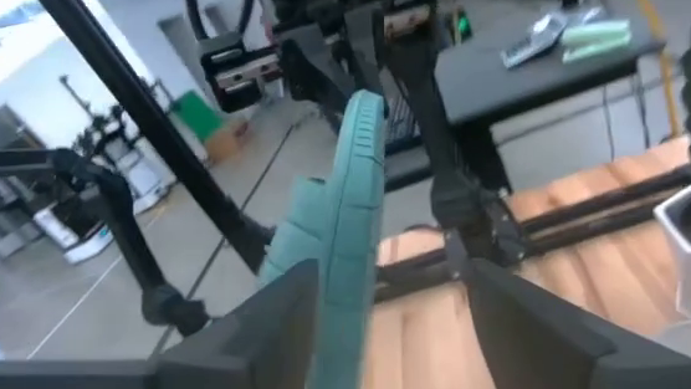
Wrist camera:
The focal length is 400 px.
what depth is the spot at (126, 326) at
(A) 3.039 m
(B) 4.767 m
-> A
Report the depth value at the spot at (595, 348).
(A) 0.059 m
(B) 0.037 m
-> A
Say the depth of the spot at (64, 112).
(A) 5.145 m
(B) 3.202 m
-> A
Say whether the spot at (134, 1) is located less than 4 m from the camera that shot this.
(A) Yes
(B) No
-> B
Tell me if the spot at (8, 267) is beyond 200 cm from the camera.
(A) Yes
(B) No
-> A
